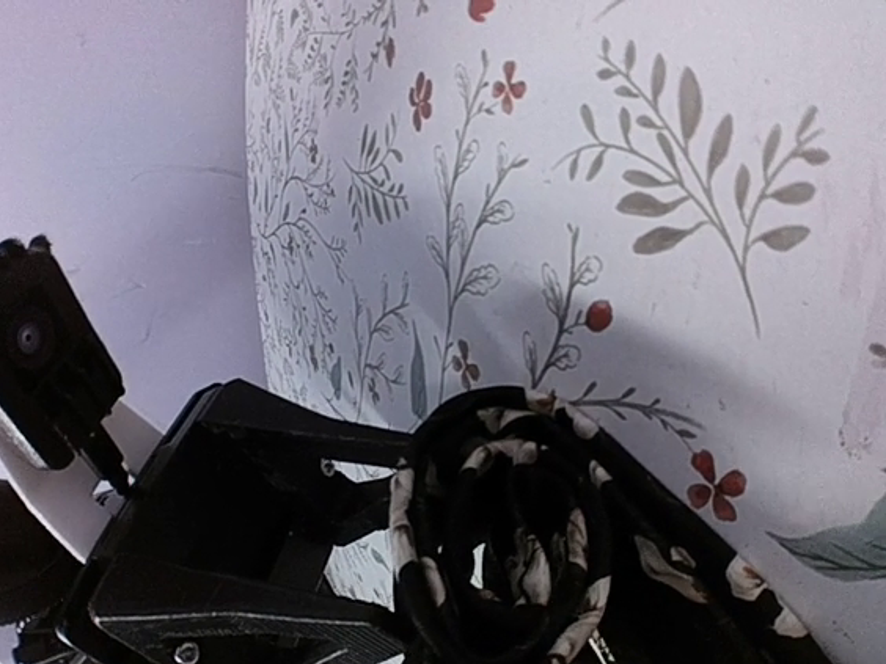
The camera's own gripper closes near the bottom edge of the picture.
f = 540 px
The cloth at (701, 663) is located thirty-eight millimetres from the end effector's fingertips.
